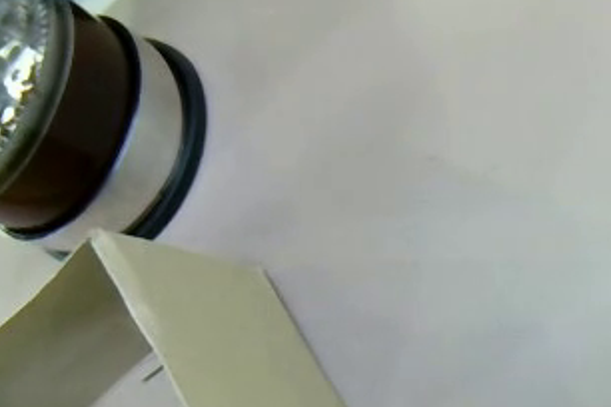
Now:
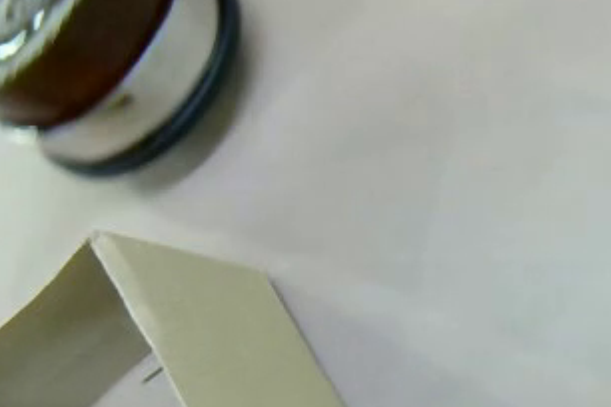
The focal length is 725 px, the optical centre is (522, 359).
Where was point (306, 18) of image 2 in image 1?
[306, 18]
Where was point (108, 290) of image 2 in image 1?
[109, 288]
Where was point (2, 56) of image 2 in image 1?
moved
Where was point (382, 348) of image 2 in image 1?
[381, 346]
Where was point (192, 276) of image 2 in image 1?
[192, 274]
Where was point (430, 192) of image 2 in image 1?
[429, 191]
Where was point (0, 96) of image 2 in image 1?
moved
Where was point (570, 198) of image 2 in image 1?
[569, 197]
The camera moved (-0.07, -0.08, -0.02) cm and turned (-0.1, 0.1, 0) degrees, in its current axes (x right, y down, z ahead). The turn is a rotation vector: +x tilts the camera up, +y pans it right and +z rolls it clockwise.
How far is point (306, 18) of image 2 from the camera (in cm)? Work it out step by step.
Same point in image 1: (306, 18)
Lens distortion: too large to triangulate
Depth ≈ 26.1 cm
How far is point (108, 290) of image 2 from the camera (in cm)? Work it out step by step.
Same point in image 1: (109, 288)
Lens distortion: too large to triangulate
Depth ≈ 19.5 cm
